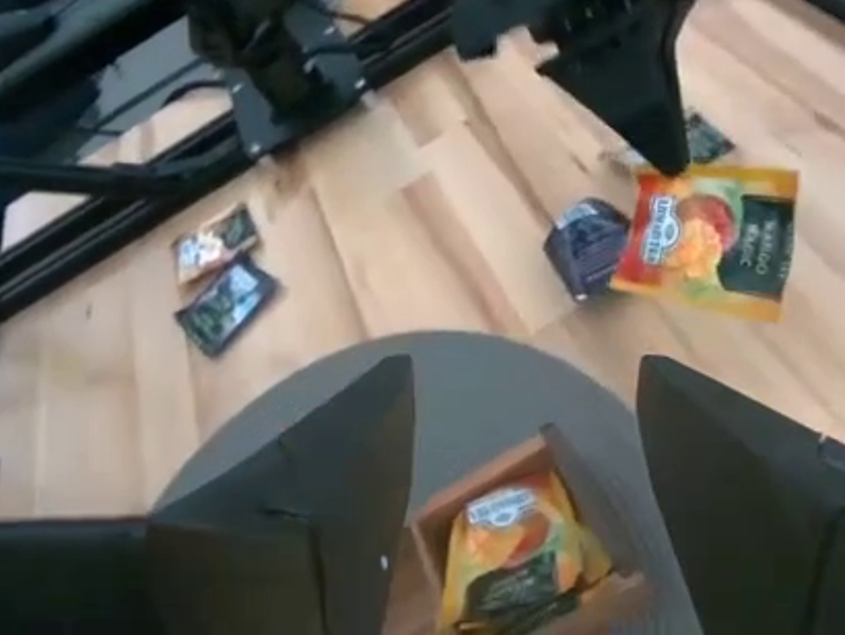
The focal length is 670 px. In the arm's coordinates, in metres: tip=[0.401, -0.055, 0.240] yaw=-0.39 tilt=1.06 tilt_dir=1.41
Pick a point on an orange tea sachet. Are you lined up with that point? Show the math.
Orange tea sachet: at (707, 238)
Spot straight below the gripper: (701, 633)
Error right in the image ≈ 0.041 m
Error up in the image ≈ 0.143 m
Image right, in the arm's axes = (cos(yaw), sin(yaw)) = (cos(-0.39), sin(-0.39)) = (0.925, -0.380)
Image up, in the arm's axes = (-sin(yaw), cos(yaw)) = (0.380, 0.925)
Move = error right × image right + error up × image up = 0.041 × (0.925, -0.380) + 0.143 × (0.380, 0.925) = (0.092, 0.117) m
Goal = tip + move = (0.401, -0.055) + (0.092, 0.117) = (0.493, 0.062) m
Distance to move = √(0.092² + 0.117²) = 0.149 m
Lined up (within 0.02 m)? 0.149 ≥ 0.02, so no
